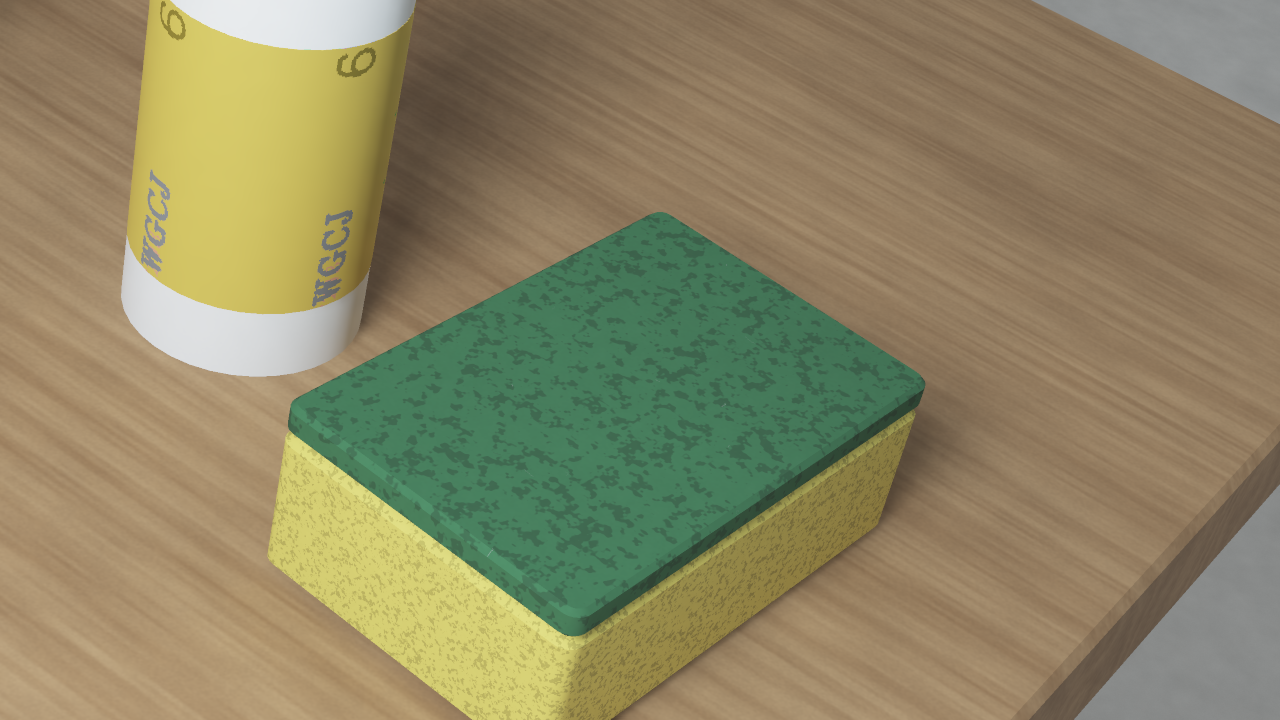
> Estimate the camera's range to pixel [1137, 682]. In cm, please.
Approx. 165.5 centimeters
> Determine whether pixel [429, 472] is positioned at a distance of less than 20 centimeters from the camera. Reply YES or NO.
NO
> Which of pixel [1153, 228] and the sponge at [589, 474] is at the greater distance from the camera?
Pixel [1153, 228]
> Any idea how far pixel [1095, 352] is from the sponge at [589, 474] (cm)?
Approx. 16.5 centimeters
> What depth would a depth sensor at the camera report for pixel [289, 387] (cm)?
Approx. 47.9 centimeters
> In this picture, how far from the camera is pixel [1095, 352] (cm)?
Approx. 54.4 centimeters
> How far from the camera would you say pixel [326, 332] is (cm)?
Approx. 48.2 centimeters
